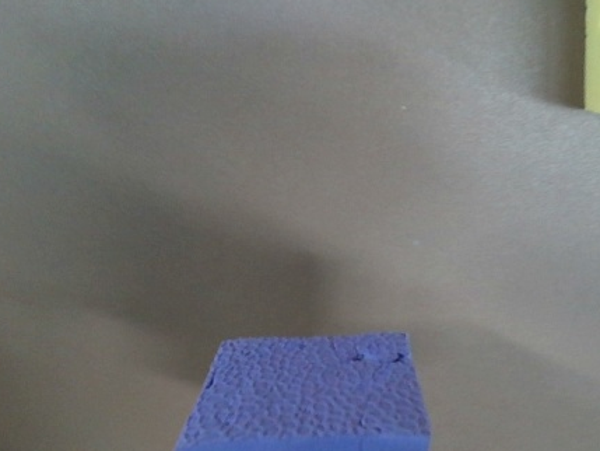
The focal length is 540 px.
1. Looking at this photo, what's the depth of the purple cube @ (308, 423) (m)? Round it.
0.13m
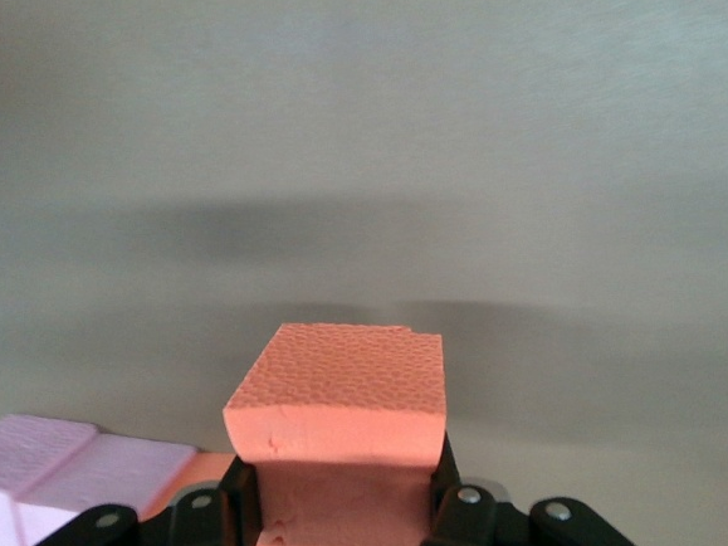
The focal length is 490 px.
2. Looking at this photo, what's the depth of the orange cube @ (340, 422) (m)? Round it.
0.12m
